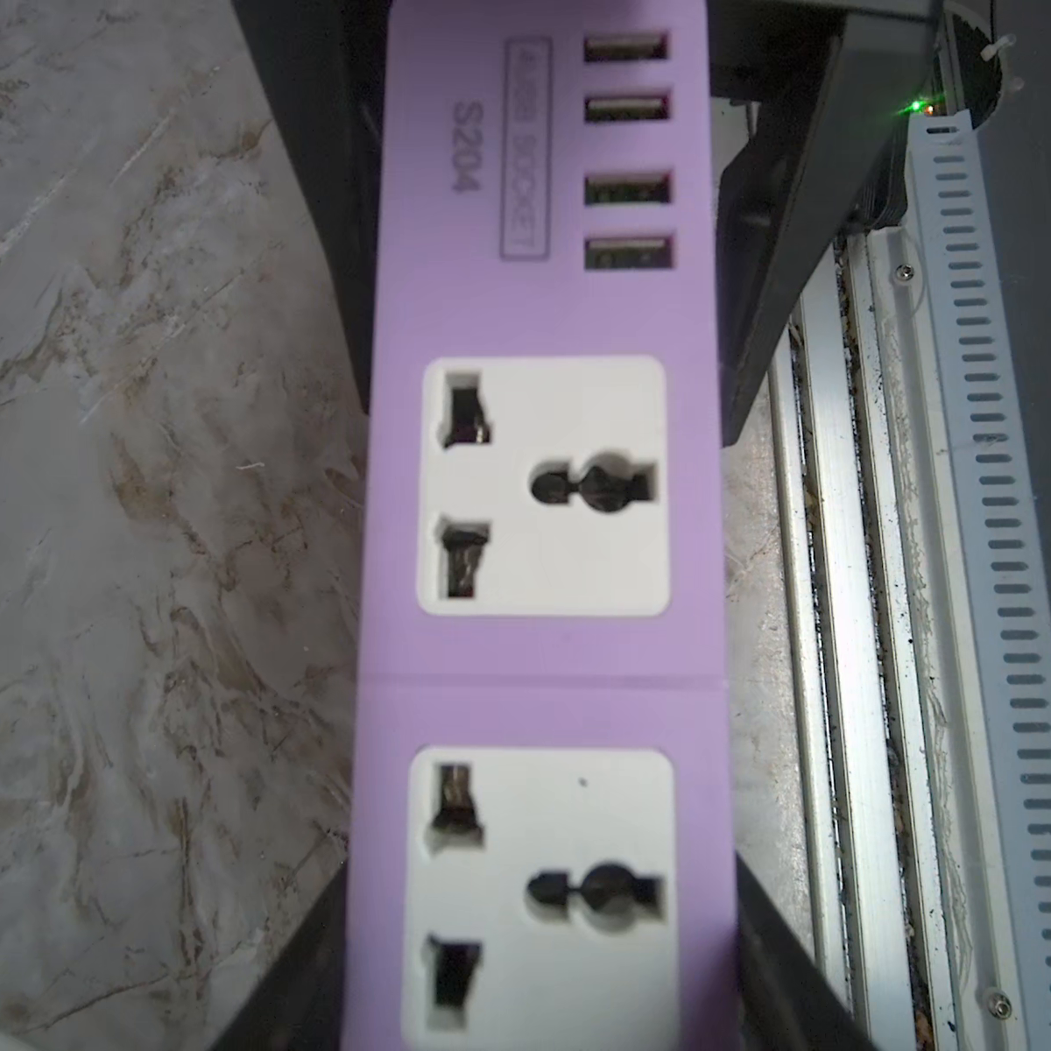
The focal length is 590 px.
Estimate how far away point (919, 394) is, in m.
0.34
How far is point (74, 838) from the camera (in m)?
0.32
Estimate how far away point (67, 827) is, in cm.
32.3
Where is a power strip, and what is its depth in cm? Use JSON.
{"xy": [539, 906], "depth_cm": 7.6}
